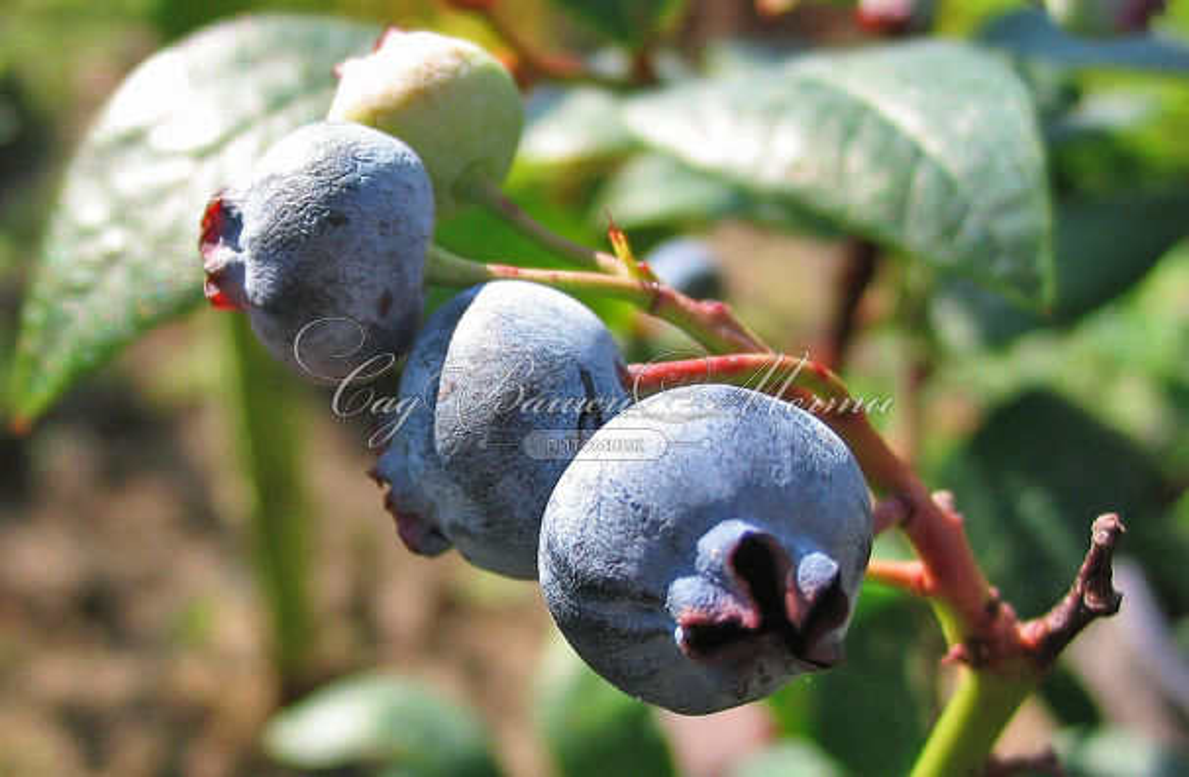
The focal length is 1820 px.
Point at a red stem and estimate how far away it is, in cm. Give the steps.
Position in the image: (881, 475)
Endpoints: (705, 358), (1015, 621)
Size in pixels = √((1015 - 705)² + (621 - 358)²) = 407 px
Actual size ≈ 2.2 cm
Distance from the camera = focal length · actual size / size in pixels = 1820 · 2.2 / 407 = 9.8 cm
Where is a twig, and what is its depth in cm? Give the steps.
Position in the image: (626, 289)
Endpoints: (430, 258), (764, 344)
Size in pixels = √((764 - 430)² + (344 - 258)²) = 345 px
Actual size ≈ 1.9 cm
Distance from the camera = focal length · actual size / size in pixels = 1820 · 1.9 / 345 = 10.0 cm
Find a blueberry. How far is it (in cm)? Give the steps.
Position in the image: (705, 546)
Endpoints: (568, 636), (850, 456)
Size in pixels = √((850 - 568)² + (636 - 456)²) = 335 px
Actual size ≈ 1.6 cm
Distance from the camera = focal length · actual size / size in pixels = 1820 · 1.6 / 335 = 8.7 cm
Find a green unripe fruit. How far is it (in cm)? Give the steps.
Position in the image: (436, 106)
Endpoints: (356, 57), (513, 155)
Size in pixels = √((513 - 356)² + (155 - 57)²) = 185 px
Actual size ≈ 1.1 cm
Distance from the camera = focal length · actual size / size in pixels = 1820 · 1.1 / 185 = 10.8 cm
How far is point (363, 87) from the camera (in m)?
0.106
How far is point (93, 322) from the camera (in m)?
0.136
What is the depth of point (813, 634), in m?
0.082
